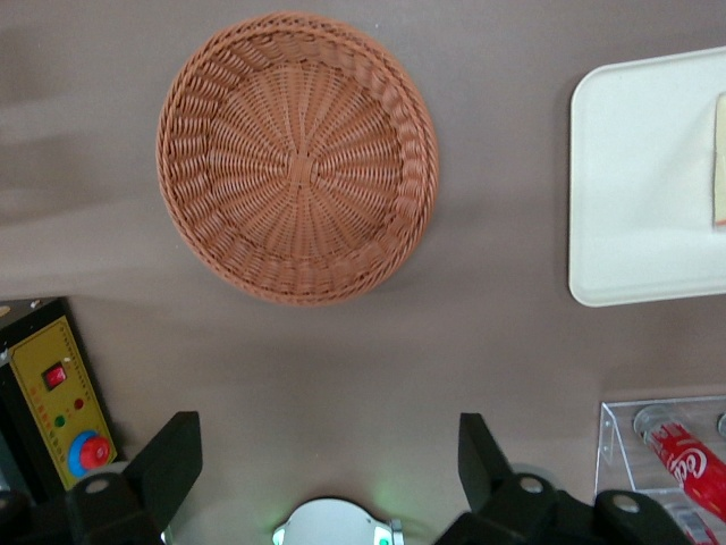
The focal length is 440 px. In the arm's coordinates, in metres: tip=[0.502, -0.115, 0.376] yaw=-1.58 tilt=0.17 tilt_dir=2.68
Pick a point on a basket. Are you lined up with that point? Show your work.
Basket: pixel (298, 156)
Spot straight below the gripper: (376, 225)
Error right in the picture ≈ -0.085 m
Error up in the picture ≈ 0.076 m
Picture right, in the arm's axes = (cos(yaw), sin(yaw)) = (cos(-1.58), sin(-1.58)) = (-0.009, -1.000)
Picture up, in the arm's axes = (-sin(yaw), cos(yaw)) = (1.000, -0.009)
Move = error right · picture right + error up · picture up = -0.085 · (-0.009, -1.000) + 0.076 · (1.000, -0.009) = (0.077, 0.084) m
Goal = tip + move = (0.502, -0.115) + (0.077, 0.084) = (0.579, -0.031) m
Length of the move = √(0.077² + 0.084²) = 0.114 m
Lined up (within 0.02 m)? 0.114 ≥ 0.02, so no
